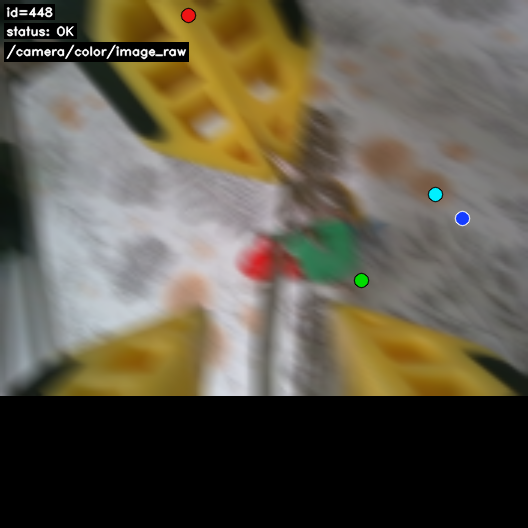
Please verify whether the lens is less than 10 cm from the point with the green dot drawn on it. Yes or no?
No.

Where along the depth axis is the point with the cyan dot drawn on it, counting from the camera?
23.5 cm.

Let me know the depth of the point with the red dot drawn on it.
7.1 cm.

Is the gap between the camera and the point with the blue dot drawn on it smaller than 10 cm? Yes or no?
No.

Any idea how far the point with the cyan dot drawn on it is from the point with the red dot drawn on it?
22.0 cm.

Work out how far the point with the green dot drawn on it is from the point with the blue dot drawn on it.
8.2 cm.

